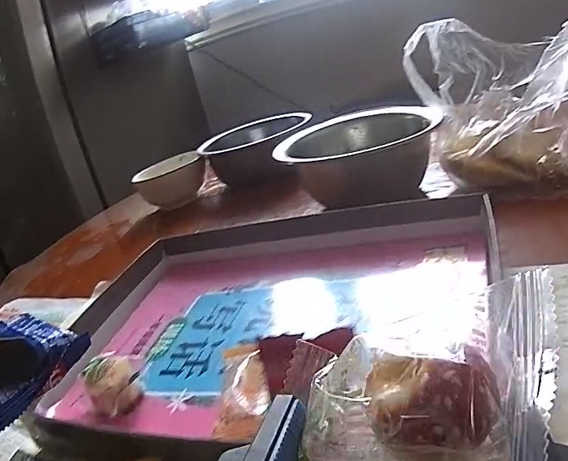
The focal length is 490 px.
From this vantage point, how far off is the spot at (x=309, y=23)?
[a] 137.4 cm [b] 87.3 cm
a
Guess how far the spot at (x=527, y=166) is from the lens.
[a] 73.6 cm [b] 20.5 cm [c] 38.8 cm
c
Compute the depth of the spot at (x=446, y=56) in camera coordinates.
[a] 79.5 cm [b] 40.3 cm
b
Work out which of the spot at (x=454, y=413) and the spot at (x=251, y=189) is closer to the camera.
[a] the spot at (x=251, y=189) [b] the spot at (x=454, y=413)
b
Estimate how far from the lens the spot at (x=248, y=72) is.
[a] 149.8 cm [b] 50.9 cm [c] 73.0 cm [d] 104.6 cm
a
I want to know how far the spot at (x=72, y=33) is from the camera.
[a] 186.1 cm [b] 105.7 cm
b
